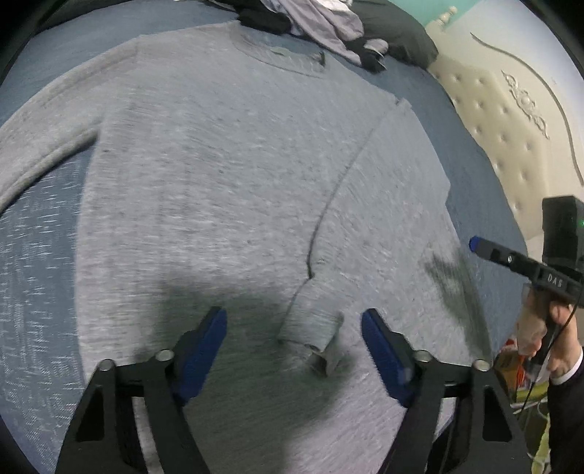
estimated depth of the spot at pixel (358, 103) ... 0.291 m
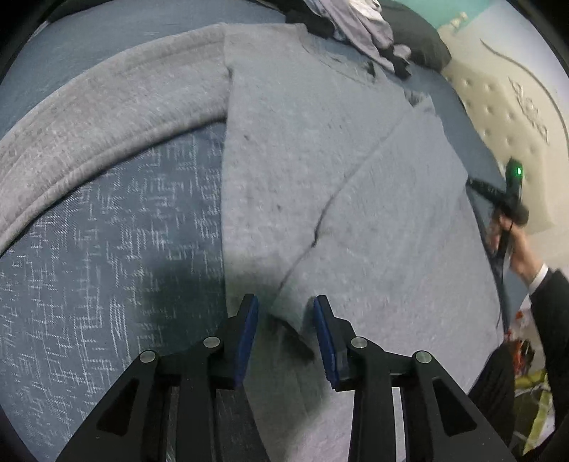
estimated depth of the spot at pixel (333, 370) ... 0.074 m
